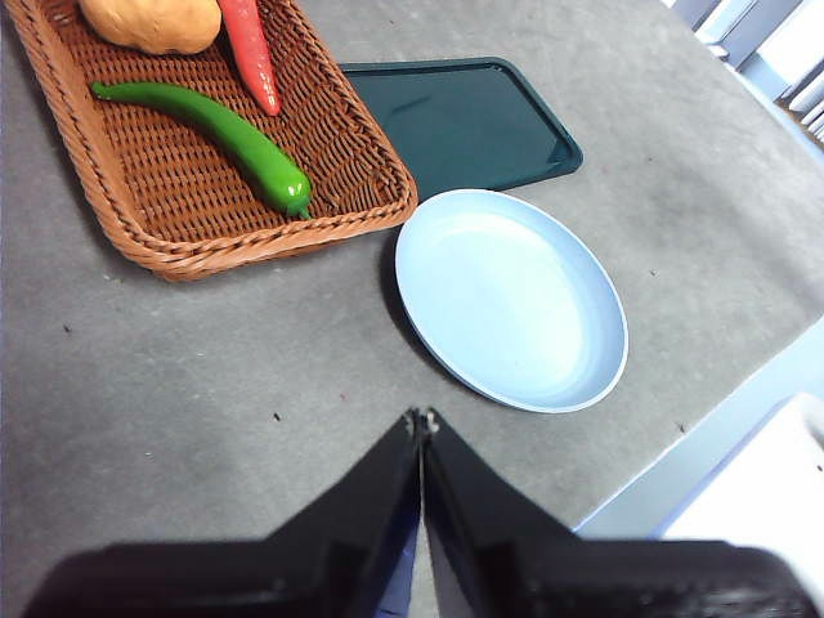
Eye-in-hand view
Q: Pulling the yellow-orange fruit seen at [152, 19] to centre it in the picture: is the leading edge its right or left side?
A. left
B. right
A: B
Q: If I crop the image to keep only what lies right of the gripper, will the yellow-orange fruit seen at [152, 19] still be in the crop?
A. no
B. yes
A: A
